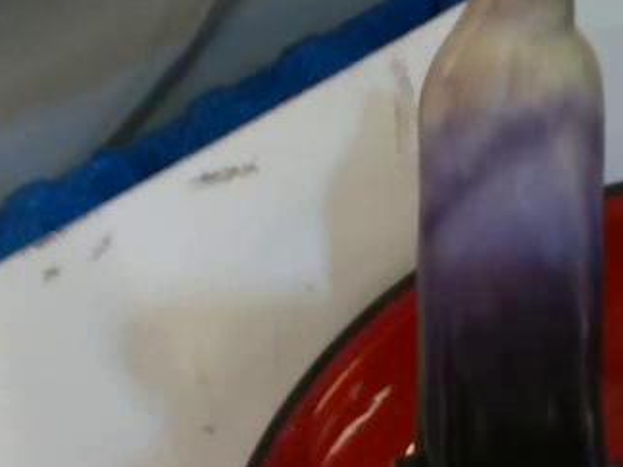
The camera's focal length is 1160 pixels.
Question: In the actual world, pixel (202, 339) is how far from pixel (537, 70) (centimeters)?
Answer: ~18.3cm.

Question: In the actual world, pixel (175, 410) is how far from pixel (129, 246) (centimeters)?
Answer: ~5.0cm.

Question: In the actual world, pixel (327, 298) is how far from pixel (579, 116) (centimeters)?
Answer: ~17.3cm.

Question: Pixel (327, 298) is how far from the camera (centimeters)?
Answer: ~32.0cm.

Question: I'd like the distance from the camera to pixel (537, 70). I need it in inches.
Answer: ~6.0in.

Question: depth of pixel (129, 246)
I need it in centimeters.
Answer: ~33.1cm.

